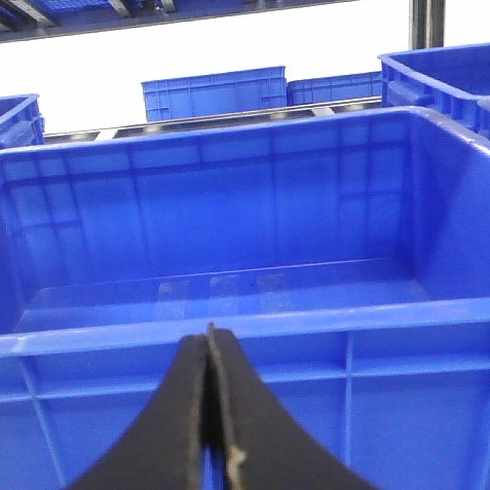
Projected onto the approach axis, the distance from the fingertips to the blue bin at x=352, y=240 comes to 385 mm.
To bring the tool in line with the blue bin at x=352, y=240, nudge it right.
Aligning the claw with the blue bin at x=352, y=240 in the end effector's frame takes 158 mm to the right and 121 mm down.
